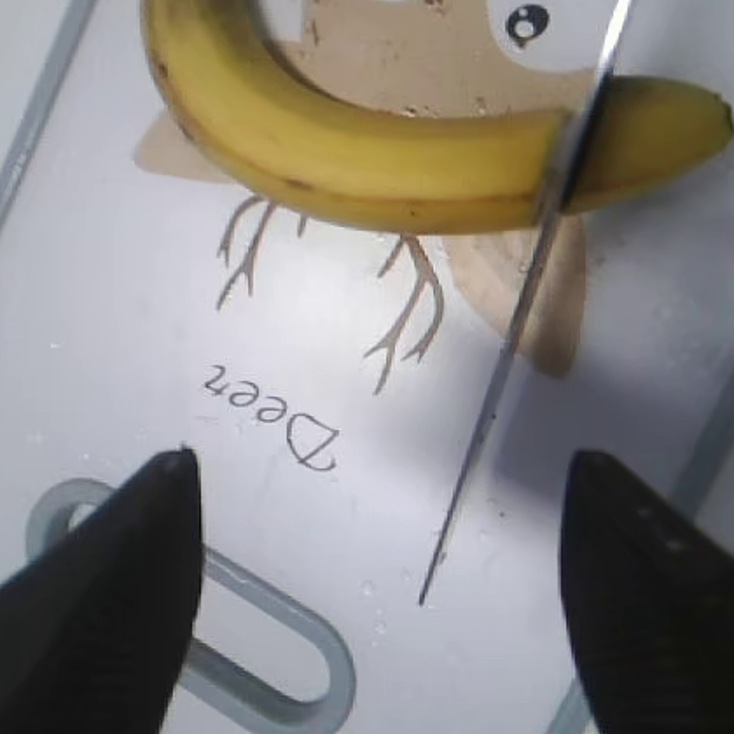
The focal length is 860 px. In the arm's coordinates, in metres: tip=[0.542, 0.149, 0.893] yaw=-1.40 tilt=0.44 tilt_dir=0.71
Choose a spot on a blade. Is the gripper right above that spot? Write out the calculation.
Blade: at (565, 161)
Spot straight below the gripper: (476, 413)
Offset right in the picture ≈ 0.024 m
Offset up in the picture ≈ 0.066 m
Picture right, in the arm's axes = (cos(yaw), sin(yaw)) = (cos(-1.40), sin(-1.40)) = (0.170, -0.985)
Picture up, in the arm's axes = (-sin(yaw), cos(yaw)) = (0.985, 0.170)
Move = offset right × picture right + offset up × picture up = 0.024 × (0.170, -0.985) + 0.066 × (0.985, 0.170) = (0.069, -0.012) m
New position = tip + move = (0.542, 0.149) + (0.069, -0.012) = (0.611, 0.137) m
Distance to move = √(0.069² + (-0.012)²) = 0.070 m
Lined up (within 0.02 m)? 0.070 ≥ 0.02, so no
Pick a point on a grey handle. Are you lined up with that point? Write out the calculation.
Grey handle: at (212, 677)
Spot straight below the gripper: (476, 413)
Offset right in the picture ≈ -0.079 m
Offset up in the picture ≈ -0.083 m
Picture right, in the arm's axes = (cos(yaw), sin(yaw)) = (cos(-1.40), sin(-1.40)) = (0.170, -0.985)
Picture up, in the arm's axes = (-sin(yaw), cos(yaw)) = (0.985, 0.170)
Move = offset right × picture right + offset up × picture up = -0.079 × (0.170, -0.985) + (-0.083) × (0.985, 0.170) = (-0.095, 0.064) m
New position = tip + move = (0.542, 0.149) + (-0.095, 0.064) = (0.447, 0.213) m
Distance to move = √((-0.095)² + 0.064²) = 0.115 m
Lined up (within 0.02 m)? 0.115 ≥ 0.02, so no
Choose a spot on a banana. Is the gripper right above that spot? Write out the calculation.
Banana: at (348, 165)
Spot straight below the gripper: (476, 413)
Offset right in the picture ≈ -0.029 m
Offset up in the picture ≈ 0.065 m
Picture right, in the arm's axes = (cos(yaw), sin(yaw)) = (cos(-1.40), sin(-1.40)) = (0.170, -0.985)
Picture up, in the arm's axes = (-sin(yaw), cos(yaw)) = (0.985, 0.170)
Move = offset right × picture right + offset up × picture up = -0.029 × (0.170, -0.985) + 0.065 × (0.985, 0.170) = (0.059, 0.040) m
New position = tip + move = (0.542, 0.149) + (0.059, 0.040) = (0.601, 0.189) m
Distance to move = √(0.059² + 0.040²) = 0.071 m
Lined up (within 0.02 m)? 0.071 ≥ 0.02, so no
